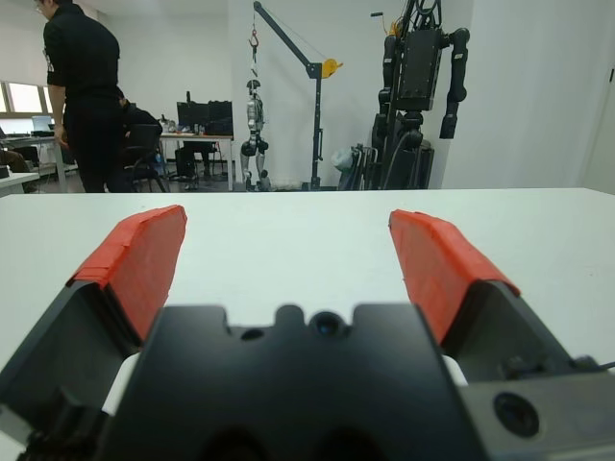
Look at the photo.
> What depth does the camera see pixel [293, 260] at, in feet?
~1 foot
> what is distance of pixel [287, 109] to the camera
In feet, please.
~11 feet
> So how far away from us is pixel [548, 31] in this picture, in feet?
~8 feet
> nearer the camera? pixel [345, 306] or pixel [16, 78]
pixel [345, 306]
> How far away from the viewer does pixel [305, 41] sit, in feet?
~11 feet
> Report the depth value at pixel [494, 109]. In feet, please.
~9 feet
